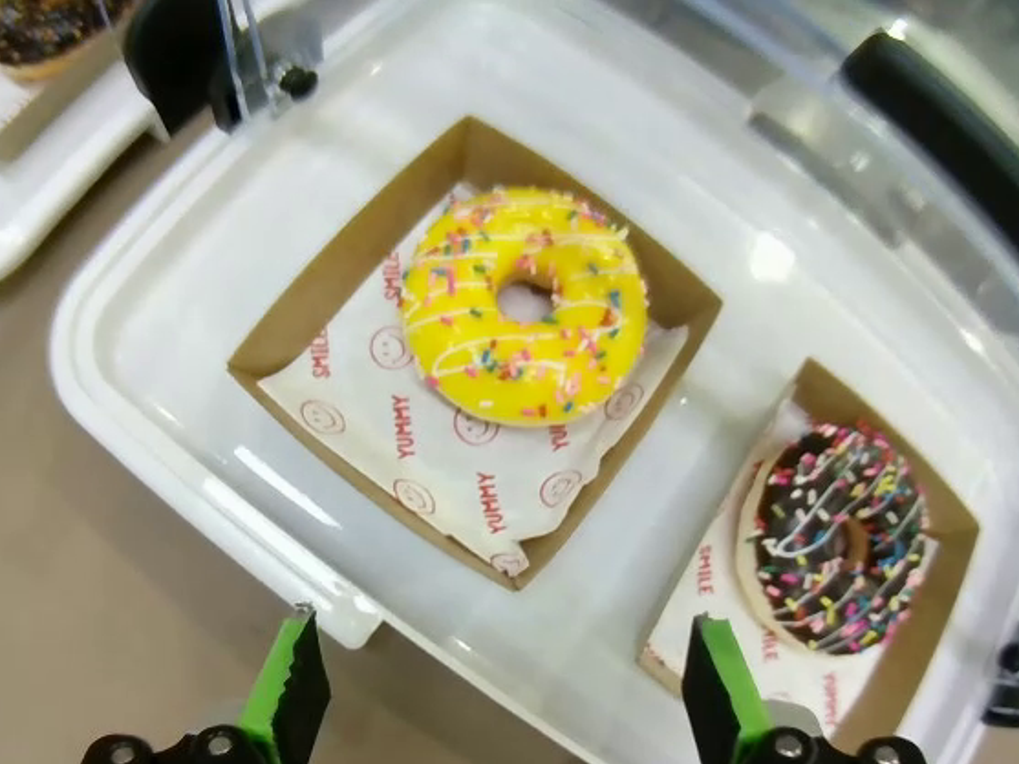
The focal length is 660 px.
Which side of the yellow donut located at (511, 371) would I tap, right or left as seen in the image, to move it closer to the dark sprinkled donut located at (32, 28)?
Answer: Right
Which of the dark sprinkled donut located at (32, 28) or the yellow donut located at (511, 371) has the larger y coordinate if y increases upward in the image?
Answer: The dark sprinkled donut
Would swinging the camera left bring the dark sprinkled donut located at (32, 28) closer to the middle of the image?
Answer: Yes
